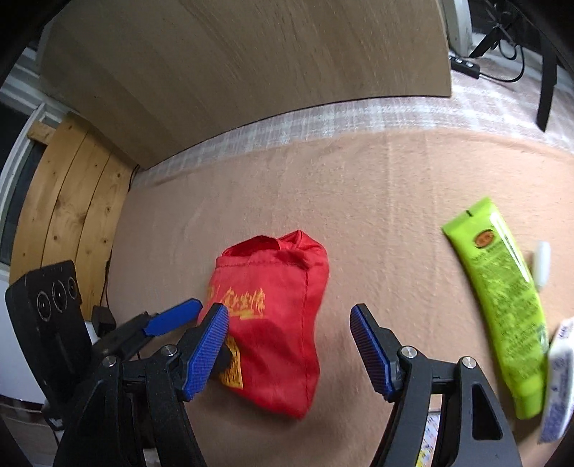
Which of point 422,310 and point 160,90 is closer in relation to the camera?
point 422,310

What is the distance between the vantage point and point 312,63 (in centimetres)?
15.7

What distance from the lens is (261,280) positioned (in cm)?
12.7

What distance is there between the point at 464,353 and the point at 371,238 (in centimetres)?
10.4

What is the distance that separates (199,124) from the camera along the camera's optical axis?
0.263m

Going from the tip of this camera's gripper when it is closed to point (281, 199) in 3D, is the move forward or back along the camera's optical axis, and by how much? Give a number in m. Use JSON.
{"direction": "forward", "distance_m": 0.062}

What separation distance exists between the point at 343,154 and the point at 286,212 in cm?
7.1

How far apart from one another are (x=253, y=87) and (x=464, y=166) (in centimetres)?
22.2

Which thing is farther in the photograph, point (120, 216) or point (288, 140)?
point (120, 216)

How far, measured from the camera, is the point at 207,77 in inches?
7.37

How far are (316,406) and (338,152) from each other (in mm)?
204

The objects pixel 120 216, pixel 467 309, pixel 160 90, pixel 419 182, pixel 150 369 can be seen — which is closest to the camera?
pixel 150 369

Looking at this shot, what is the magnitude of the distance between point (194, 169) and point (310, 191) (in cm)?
19.3

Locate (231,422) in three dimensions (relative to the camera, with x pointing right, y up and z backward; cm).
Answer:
(-5.4, -16.4, -15.7)

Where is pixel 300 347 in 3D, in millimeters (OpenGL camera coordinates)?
(7, -58, -120)

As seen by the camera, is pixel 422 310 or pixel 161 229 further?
pixel 161 229

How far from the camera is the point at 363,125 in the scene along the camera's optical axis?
0.173 metres

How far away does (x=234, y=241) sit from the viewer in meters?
0.205

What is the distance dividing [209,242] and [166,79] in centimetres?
22.3

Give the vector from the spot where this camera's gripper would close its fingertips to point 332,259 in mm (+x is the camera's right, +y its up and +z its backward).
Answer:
(31, 29, -27)

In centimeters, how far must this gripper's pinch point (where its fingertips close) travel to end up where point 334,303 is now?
3.6

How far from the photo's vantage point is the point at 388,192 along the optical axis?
0.147m

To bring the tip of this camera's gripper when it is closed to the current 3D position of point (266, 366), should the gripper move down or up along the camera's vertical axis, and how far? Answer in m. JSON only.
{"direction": "down", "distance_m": 0.033}

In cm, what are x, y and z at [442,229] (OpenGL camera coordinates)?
(10.4, 1.3, -12.2)

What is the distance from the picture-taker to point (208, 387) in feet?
0.587

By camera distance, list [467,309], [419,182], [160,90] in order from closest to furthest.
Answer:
[467,309] < [419,182] < [160,90]

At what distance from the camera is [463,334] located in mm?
99
